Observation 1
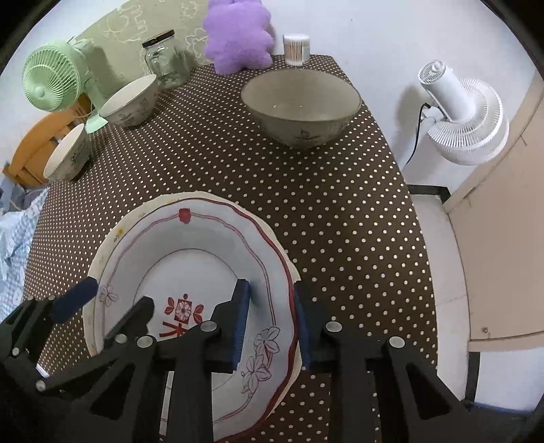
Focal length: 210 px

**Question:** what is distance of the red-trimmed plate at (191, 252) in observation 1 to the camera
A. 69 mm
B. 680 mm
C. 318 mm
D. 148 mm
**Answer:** D

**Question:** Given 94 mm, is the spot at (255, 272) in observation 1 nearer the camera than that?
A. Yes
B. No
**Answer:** B

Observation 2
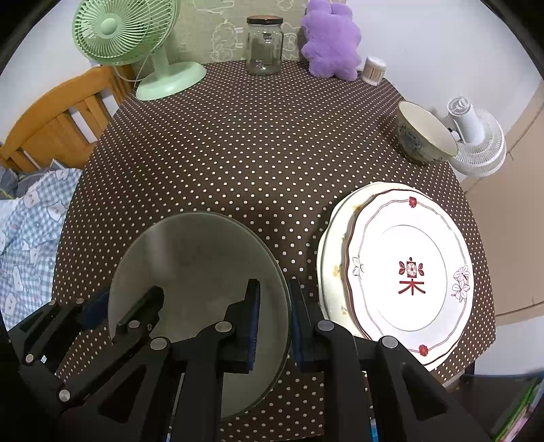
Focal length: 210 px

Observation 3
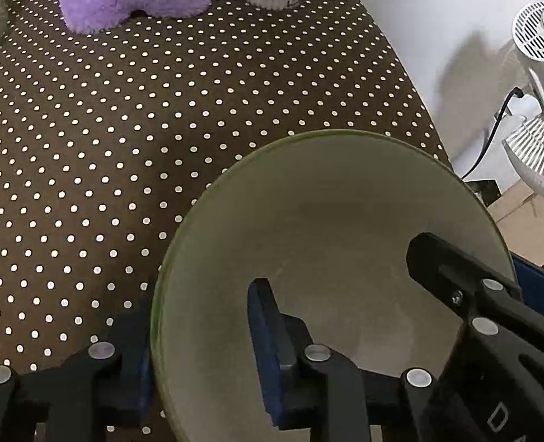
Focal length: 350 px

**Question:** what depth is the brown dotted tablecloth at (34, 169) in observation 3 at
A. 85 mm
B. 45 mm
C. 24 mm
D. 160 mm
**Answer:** D

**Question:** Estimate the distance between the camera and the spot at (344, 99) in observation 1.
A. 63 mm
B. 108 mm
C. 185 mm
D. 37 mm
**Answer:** C

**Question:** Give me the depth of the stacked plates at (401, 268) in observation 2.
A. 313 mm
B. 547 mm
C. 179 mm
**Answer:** C

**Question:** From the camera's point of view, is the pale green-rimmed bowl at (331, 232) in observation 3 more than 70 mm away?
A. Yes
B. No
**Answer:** A

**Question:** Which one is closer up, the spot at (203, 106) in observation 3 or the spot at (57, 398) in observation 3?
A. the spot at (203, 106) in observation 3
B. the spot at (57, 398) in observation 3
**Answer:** B

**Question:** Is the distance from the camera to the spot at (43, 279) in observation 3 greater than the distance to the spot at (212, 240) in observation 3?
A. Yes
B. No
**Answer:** A

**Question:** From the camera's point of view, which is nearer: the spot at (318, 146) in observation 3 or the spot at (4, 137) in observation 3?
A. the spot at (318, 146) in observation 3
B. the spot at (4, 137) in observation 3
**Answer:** A

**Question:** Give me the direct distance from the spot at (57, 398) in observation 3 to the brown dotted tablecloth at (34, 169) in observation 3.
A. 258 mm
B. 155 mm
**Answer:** B

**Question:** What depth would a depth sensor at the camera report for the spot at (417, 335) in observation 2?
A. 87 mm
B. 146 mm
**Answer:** B

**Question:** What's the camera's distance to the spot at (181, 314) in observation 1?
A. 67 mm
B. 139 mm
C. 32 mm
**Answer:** B

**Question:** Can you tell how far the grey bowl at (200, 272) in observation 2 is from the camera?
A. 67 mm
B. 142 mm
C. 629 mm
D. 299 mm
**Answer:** B

